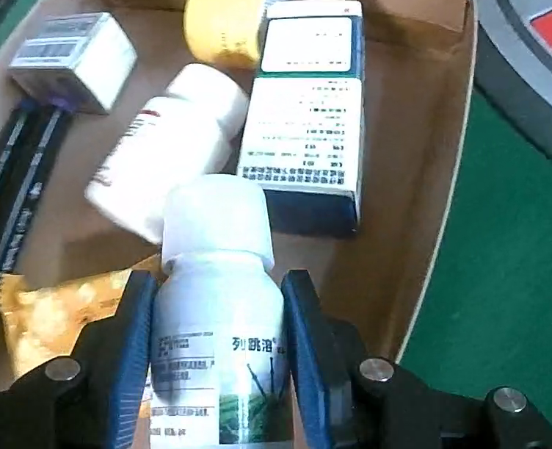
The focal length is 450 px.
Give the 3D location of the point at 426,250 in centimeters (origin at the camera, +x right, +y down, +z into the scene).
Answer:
(4.3, 0.8, 12.4)

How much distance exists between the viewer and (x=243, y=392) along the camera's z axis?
0.305 feet

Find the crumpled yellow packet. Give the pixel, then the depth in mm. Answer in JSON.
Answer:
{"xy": [64, 314], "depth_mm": 134}

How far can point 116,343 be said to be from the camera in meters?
0.09

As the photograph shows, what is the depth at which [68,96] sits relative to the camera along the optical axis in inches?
6.97

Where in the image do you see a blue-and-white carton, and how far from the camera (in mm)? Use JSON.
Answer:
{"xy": [308, 108], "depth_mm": 134}

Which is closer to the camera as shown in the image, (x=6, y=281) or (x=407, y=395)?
(x=407, y=395)

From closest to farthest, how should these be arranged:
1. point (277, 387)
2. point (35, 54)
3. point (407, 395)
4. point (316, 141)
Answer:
point (407, 395) → point (277, 387) → point (316, 141) → point (35, 54)

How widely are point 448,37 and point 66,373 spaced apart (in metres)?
0.17

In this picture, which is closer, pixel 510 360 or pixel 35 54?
pixel 510 360

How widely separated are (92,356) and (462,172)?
0.450 ft

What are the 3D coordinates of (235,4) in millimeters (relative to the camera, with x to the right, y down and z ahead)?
(-13, -78, 149)

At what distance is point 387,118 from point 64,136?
5.46 inches

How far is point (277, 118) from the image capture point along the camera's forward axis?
0.14m

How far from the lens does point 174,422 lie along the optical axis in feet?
0.30

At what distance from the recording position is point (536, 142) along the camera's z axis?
6.03 inches

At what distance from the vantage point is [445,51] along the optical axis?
16.7 centimetres

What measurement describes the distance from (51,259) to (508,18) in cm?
22.7

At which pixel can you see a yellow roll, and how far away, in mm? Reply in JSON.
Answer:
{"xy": [231, 20], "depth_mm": 148}

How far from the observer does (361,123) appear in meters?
0.14
